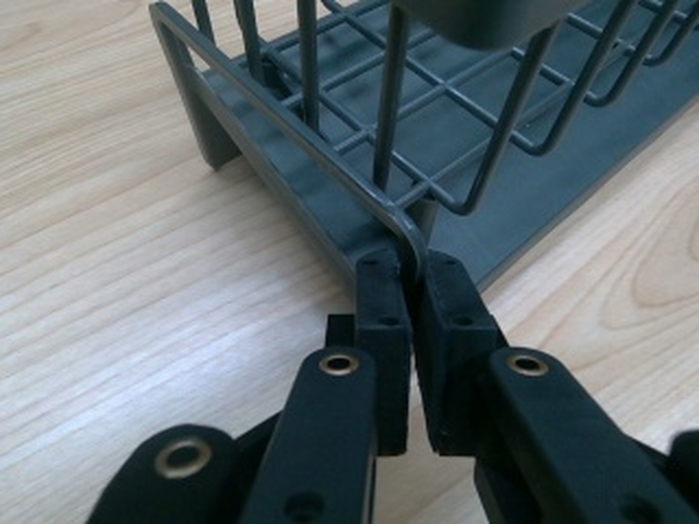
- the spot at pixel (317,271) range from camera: 5.7 inches
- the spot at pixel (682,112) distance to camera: 6.9 inches
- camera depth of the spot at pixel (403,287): 3.8 inches
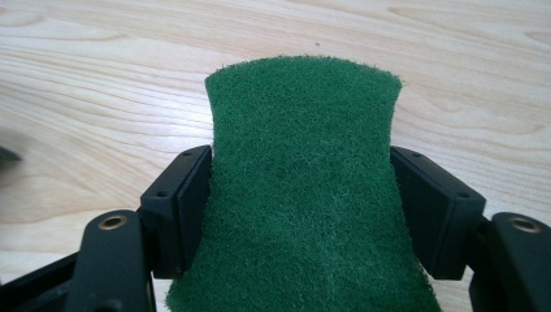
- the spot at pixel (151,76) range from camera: 6.4 inches
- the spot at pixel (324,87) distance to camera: 3.8 inches
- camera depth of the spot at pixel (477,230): 2.6 inches
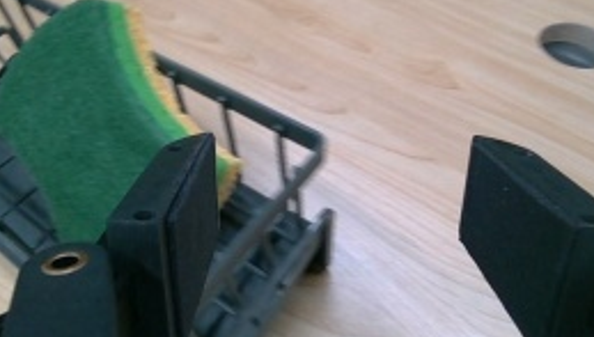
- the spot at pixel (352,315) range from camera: 9.5 inches
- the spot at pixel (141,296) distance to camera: 2.9 inches
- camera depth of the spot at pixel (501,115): 12.3 inches
